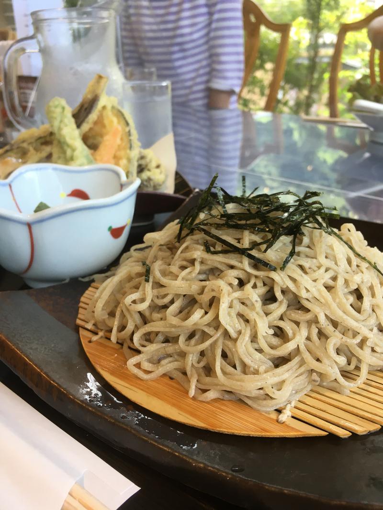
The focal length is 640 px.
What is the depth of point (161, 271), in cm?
55.3
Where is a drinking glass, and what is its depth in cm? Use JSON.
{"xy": [149, 109], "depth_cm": 83.7}
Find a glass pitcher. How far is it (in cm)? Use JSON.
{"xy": [63, 59], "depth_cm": 78.2}
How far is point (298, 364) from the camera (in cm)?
50.9
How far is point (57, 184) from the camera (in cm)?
64.7
